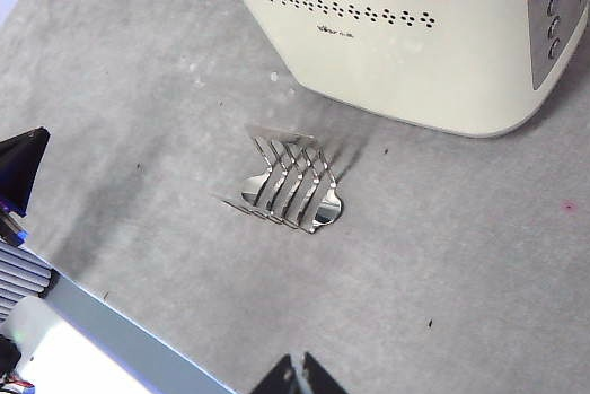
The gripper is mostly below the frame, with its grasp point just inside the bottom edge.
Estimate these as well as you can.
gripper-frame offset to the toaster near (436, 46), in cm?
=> Right by 8.8 centimeters, up by 8.7 centimeters, forward by 25.4 centimeters.
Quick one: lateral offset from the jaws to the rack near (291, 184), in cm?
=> Left by 0.6 centimeters.
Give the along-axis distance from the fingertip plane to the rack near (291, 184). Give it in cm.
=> ~39.0 centimeters.
